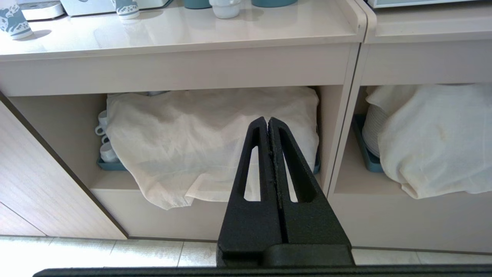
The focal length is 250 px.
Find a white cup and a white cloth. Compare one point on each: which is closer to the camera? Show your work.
White cup: at (108, 155), depth ≈ 89.5 cm
White cloth: at (177, 131), depth ≈ 79.4 cm
Compare the depths: 79.4 < 89.5
Answer: white cloth
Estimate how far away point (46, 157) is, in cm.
74.1
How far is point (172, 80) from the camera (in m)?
0.537
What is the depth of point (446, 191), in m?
0.733
